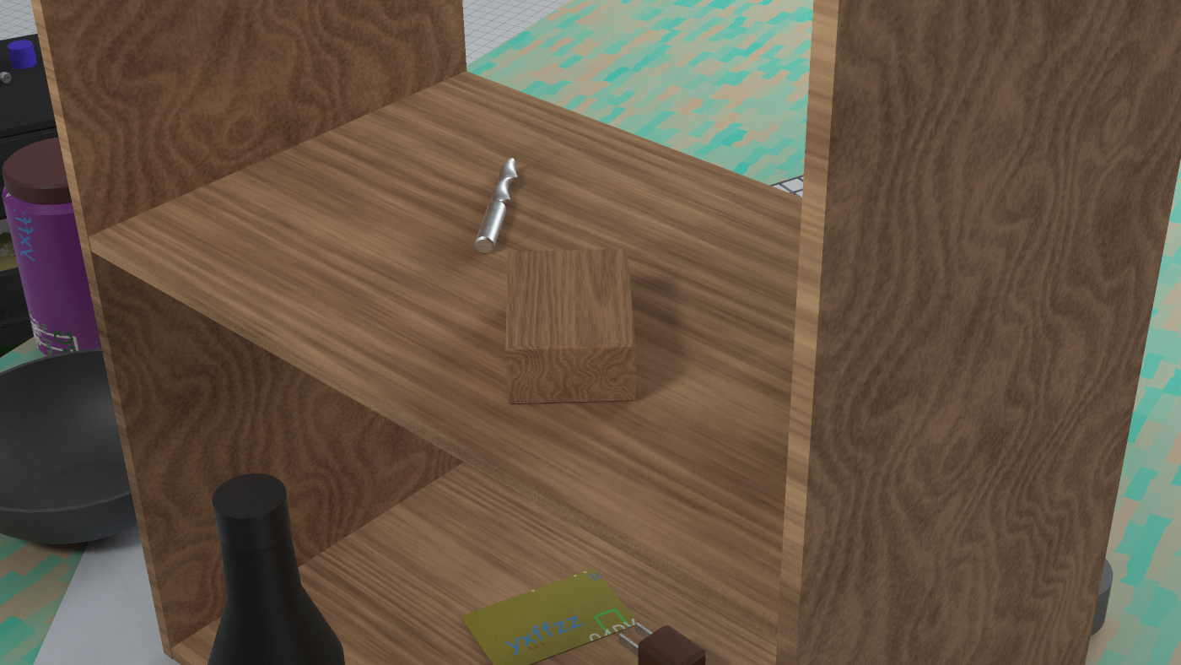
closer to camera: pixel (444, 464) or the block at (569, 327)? the block at (569, 327)
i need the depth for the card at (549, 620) 37.8 inches
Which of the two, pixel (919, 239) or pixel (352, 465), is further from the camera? pixel (352, 465)
